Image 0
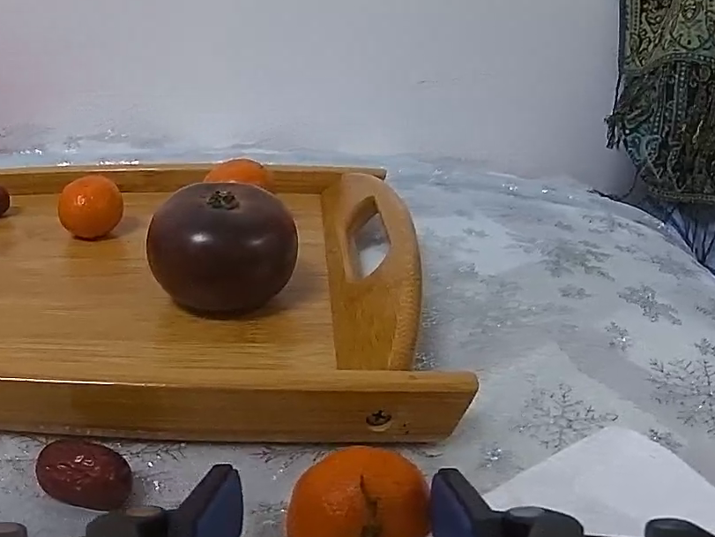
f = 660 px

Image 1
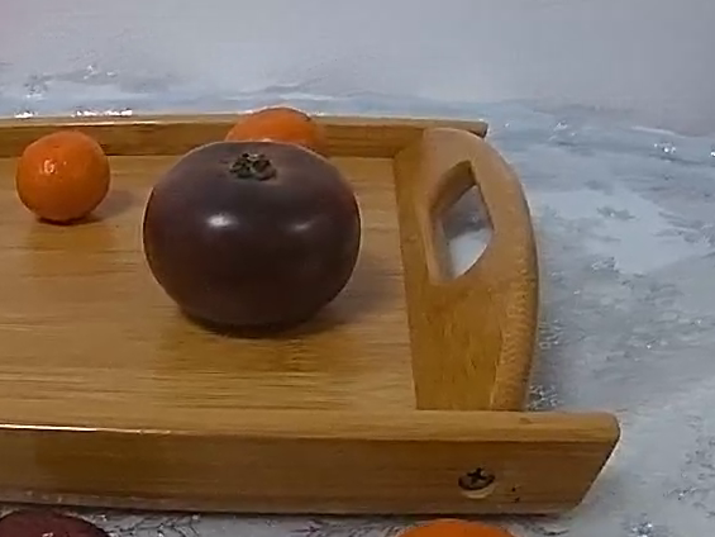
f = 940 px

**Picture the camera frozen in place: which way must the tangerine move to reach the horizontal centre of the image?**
Right.

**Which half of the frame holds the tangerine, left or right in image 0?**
Left.

